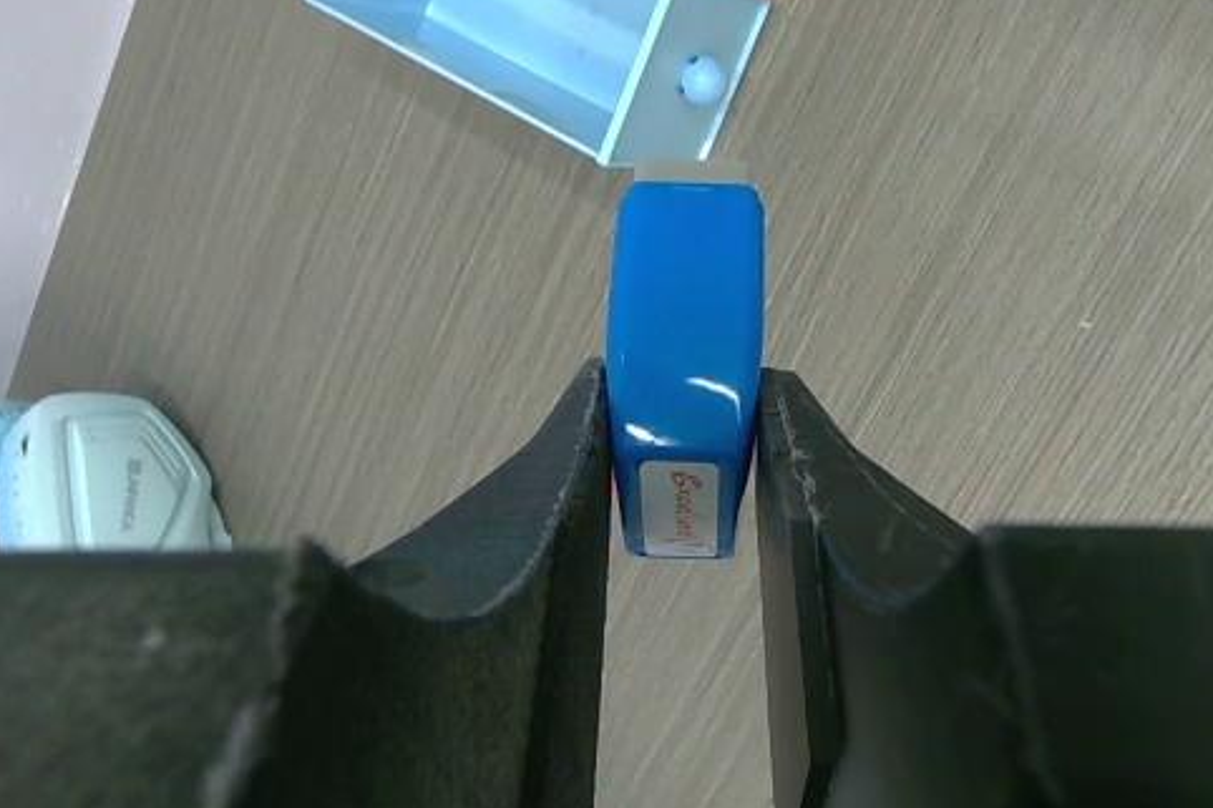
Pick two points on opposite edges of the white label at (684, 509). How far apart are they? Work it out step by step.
Actual span ~ 1.0 cm
Edge pixels: (642, 509), (718, 509)
Span in the image = 718 - 642 = 76 px
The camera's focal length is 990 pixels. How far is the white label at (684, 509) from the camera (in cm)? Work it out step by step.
Depth = focal length * actual span / span in the image = 990 * 1.0 / 76 = 13.0 cm
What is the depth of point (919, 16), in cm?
37.3
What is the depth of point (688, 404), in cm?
12.4
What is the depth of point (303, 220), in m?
0.509
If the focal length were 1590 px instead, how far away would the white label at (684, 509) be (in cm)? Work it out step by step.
Depth = focal length * actual span / span in the image = 1590 * 1.0 / 76 = 20.9 cm
